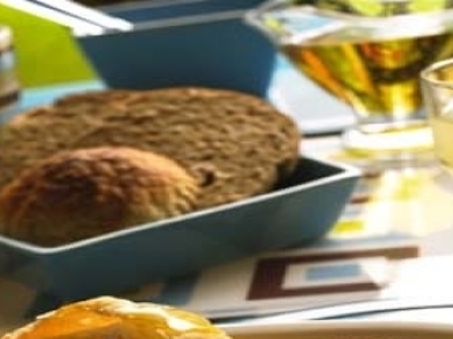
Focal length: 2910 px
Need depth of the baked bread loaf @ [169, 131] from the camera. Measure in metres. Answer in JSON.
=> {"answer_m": 1.45}
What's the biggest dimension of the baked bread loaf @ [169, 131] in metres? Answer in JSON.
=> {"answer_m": 0.15}
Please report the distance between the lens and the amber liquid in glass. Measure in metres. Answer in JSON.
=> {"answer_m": 1.49}
